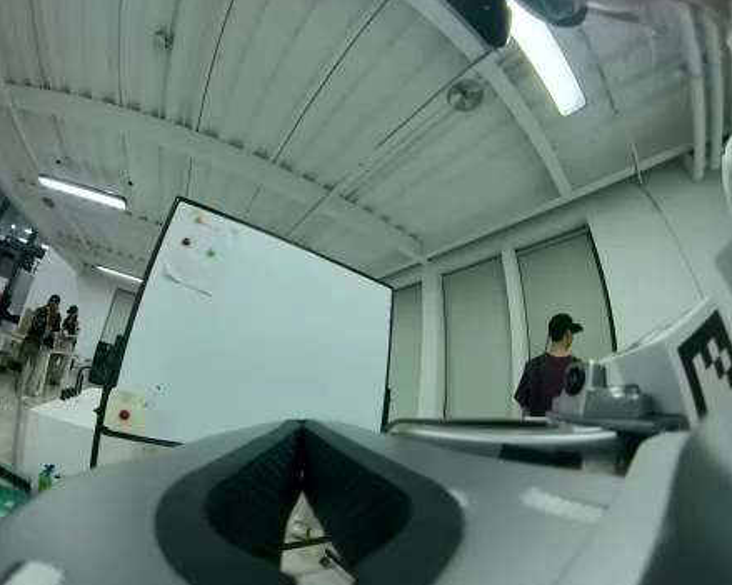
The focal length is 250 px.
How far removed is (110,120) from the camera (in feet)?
3.421

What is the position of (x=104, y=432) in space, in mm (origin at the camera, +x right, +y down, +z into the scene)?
(-659, 375, 373)

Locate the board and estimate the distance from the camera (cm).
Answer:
(257,350), 80.9 cm

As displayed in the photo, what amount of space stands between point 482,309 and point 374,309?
68.01 inches

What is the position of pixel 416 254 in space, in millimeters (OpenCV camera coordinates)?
(563, -427, 2859)

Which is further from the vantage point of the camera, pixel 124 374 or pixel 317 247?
pixel 317 247

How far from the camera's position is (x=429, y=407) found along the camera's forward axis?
244.8 cm

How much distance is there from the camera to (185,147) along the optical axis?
1.427 meters

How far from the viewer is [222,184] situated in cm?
202.6

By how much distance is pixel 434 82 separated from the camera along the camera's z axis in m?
1.283

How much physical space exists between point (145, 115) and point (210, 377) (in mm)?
2064

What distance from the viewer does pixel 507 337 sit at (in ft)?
7.568

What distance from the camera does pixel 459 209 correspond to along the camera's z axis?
7.746 ft

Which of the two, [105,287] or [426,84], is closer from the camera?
[426,84]

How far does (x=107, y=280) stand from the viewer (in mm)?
3152

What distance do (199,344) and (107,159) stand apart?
8.327ft

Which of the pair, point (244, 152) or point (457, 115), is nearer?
point (457, 115)

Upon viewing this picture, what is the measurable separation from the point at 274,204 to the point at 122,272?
3471mm
